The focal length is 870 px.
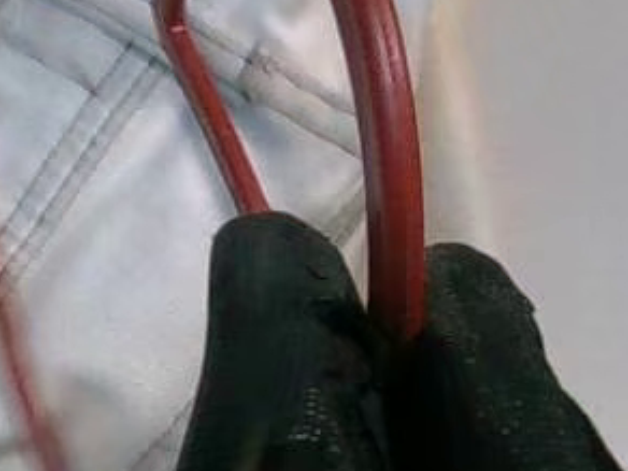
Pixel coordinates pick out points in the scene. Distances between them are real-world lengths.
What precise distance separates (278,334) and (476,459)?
1.8cm

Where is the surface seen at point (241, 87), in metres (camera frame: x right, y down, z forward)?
(-0.014, -0.028, 0.165)

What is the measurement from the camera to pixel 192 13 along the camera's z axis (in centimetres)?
16.0

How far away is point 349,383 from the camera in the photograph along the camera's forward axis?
6.7cm

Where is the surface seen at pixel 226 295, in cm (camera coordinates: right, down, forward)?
(-0.8, 0.5, 7.6)

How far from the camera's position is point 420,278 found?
3.19 inches

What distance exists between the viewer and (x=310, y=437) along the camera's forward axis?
0.199 feet

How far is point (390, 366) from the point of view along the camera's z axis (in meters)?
0.077

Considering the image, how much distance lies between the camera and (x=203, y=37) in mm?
162

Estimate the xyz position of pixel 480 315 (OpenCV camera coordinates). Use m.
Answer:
(0.015, 0.007, 0.078)

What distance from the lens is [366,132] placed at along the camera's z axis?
3.25 inches

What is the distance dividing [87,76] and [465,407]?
123 millimetres

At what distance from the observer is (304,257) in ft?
0.259

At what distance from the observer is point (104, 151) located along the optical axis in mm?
168
